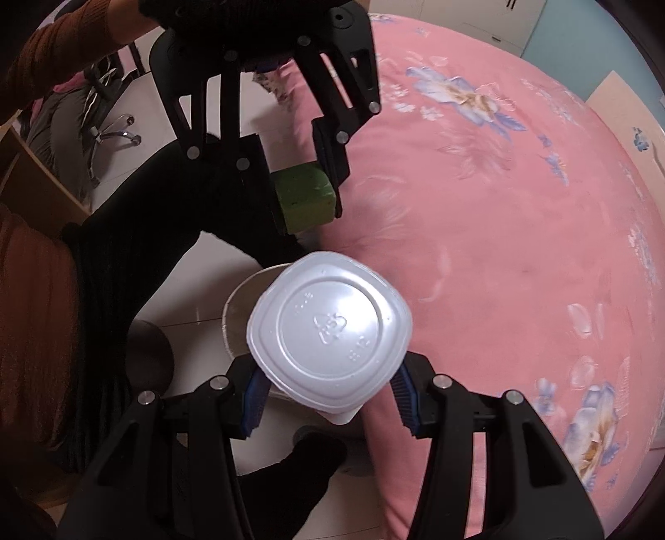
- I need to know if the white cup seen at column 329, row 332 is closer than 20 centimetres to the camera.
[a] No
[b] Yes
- b
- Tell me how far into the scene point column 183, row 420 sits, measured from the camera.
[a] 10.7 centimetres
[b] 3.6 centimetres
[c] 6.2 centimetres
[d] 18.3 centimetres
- c
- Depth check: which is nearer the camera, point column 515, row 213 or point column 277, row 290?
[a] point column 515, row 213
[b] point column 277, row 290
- b
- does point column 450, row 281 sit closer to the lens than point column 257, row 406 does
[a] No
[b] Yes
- a
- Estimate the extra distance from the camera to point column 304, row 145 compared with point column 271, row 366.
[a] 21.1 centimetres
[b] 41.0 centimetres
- a
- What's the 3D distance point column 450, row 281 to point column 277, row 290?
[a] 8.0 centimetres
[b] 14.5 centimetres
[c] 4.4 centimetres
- b
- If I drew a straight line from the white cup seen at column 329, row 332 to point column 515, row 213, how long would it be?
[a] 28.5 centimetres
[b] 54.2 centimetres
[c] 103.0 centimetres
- a
